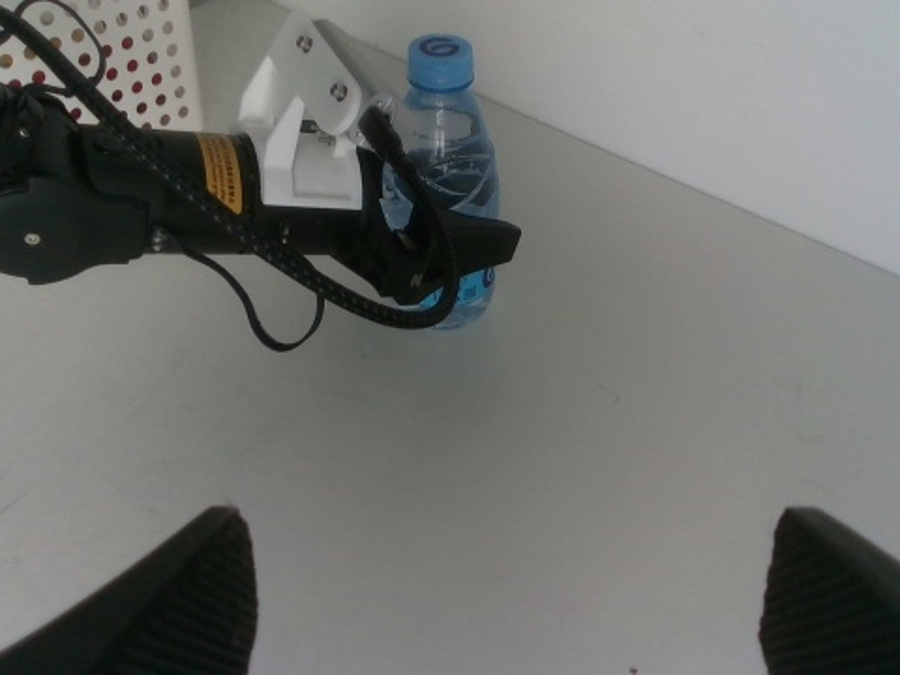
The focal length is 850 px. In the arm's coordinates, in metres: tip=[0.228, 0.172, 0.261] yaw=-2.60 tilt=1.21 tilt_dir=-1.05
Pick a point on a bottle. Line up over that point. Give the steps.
Bottle: pixel (439, 120)
Spot straight below the gripper: below the picture
Error right in the picture ≈ -0.019 m
Error up in the picture ≈ 0.331 m
Picture right, in the arm's axes = (cos(yaw), sin(yaw)) = (cos(-2.60), sin(-2.60)) = (-0.857, -0.516)
Picture up, in the arm's axes = (-sin(yaw), cos(yaw)) = (0.516, -0.857)
Move = error right * picture right + error up * picture up = -0.019 * (-0.857, -0.516) + 0.331 * (0.516, -0.857) = (0.187, -0.274) m
New position = tip + move = (0.228, 0.172) + (0.187, -0.274) = (0.415, -0.102) m
Length of the move = sqrt(0.187^2 + (-0.274)^2) = 0.332 m
Already lined up (within 0.02 m)? 0.332 >= 0.02, so no
